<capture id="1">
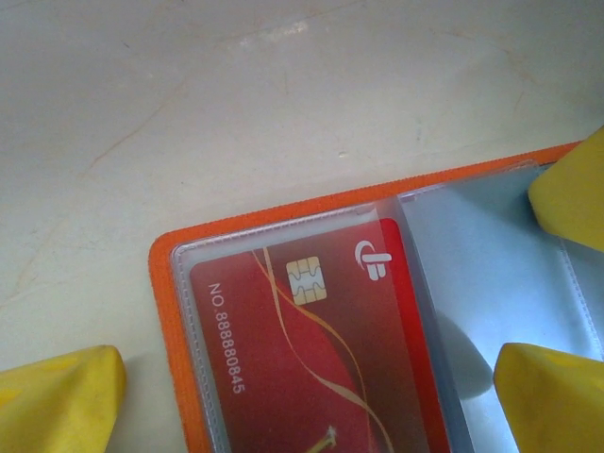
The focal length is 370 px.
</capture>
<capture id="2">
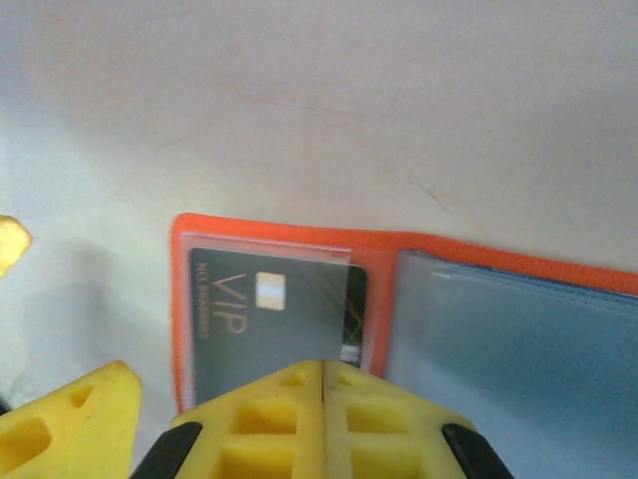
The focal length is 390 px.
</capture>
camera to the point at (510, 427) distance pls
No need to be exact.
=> 4 in
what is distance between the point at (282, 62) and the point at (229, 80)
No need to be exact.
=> 1 in
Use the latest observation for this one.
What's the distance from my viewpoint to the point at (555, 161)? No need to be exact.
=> 3 in
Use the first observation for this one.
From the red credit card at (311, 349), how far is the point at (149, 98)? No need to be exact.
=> 3 in
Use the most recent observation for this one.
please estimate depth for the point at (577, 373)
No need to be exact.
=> 4 in
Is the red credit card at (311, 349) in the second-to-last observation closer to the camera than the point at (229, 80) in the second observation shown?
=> yes
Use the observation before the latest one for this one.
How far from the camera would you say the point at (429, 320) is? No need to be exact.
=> 4 in
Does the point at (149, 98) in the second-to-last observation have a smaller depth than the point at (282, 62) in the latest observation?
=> yes
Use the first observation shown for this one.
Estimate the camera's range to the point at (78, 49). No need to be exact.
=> 4 in
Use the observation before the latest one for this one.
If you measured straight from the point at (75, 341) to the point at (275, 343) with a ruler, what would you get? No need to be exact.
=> 2 in
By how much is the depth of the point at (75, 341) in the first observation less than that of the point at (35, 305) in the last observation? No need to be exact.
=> 7 in
